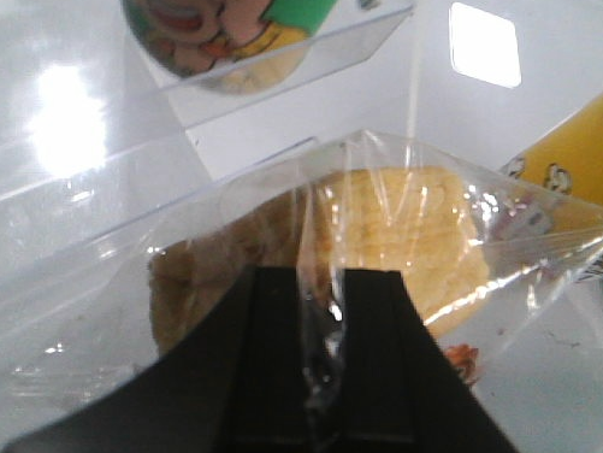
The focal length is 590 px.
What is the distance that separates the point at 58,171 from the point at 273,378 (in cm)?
31.5

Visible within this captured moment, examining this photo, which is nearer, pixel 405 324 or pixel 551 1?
pixel 405 324

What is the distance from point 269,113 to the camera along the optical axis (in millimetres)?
432

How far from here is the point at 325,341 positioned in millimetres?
97

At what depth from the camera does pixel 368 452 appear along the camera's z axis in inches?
2.93

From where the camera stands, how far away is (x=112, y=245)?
0.36 m

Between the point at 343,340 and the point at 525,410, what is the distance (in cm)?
38.9

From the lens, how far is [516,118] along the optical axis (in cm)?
53.0

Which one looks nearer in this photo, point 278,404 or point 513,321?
point 278,404

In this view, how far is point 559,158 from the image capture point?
0.34 meters

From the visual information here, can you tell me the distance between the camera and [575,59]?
593mm

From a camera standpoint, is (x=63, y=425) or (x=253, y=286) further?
(x=253, y=286)

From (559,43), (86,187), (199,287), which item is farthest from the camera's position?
(559,43)

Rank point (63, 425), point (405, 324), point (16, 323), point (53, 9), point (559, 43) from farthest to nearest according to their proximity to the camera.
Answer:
point (559, 43) > point (53, 9) > point (16, 323) > point (405, 324) > point (63, 425)

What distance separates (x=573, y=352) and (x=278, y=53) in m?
0.38

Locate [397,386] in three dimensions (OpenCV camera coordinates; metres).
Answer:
(0.013, 0.022, 0.083)

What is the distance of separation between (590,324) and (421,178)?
0.39m

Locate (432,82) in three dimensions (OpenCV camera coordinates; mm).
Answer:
(115, -126, 506)

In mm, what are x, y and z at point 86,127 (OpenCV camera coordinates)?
(-136, -63, 377)

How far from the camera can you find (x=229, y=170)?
0.41 metres

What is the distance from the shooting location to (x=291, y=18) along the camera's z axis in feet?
0.56

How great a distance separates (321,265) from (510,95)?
472mm
